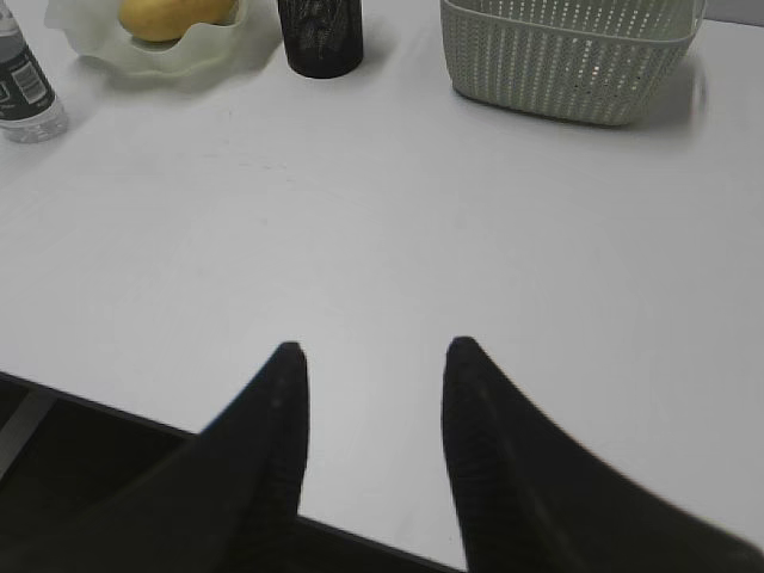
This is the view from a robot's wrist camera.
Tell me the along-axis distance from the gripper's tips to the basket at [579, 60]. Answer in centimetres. approximately 37.1 cm
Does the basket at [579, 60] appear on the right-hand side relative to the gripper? yes
